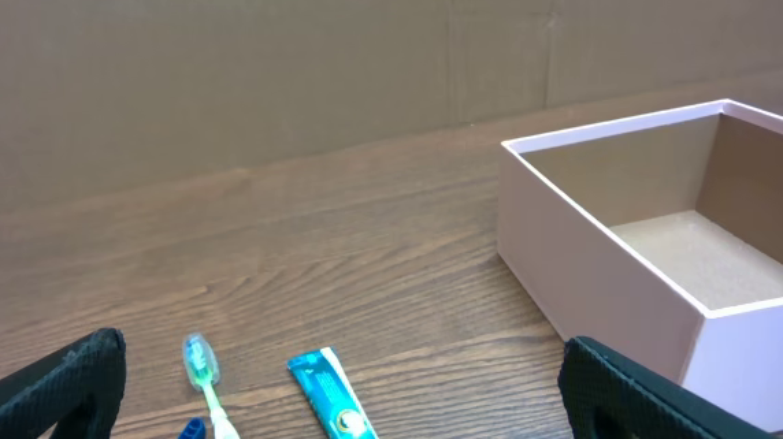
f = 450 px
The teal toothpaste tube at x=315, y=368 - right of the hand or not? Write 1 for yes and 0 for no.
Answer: 0
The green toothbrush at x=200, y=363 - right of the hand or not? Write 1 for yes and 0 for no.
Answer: 0
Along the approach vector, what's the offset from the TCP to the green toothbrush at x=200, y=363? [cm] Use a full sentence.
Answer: Looking down the gripper's axis, the fingertips are behind the green toothbrush at x=200, y=363 by 14.6 centimeters.
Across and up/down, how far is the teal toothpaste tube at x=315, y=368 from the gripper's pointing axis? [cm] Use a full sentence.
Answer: Aligning the claw with the teal toothpaste tube at x=315, y=368 in gripper coordinates takes 2.0 centimeters left and 15.7 centimeters down.
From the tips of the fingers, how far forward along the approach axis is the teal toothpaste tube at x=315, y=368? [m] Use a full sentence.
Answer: The approach-axis offset between the TCP and the teal toothpaste tube at x=315, y=368 is 0.139 meters.
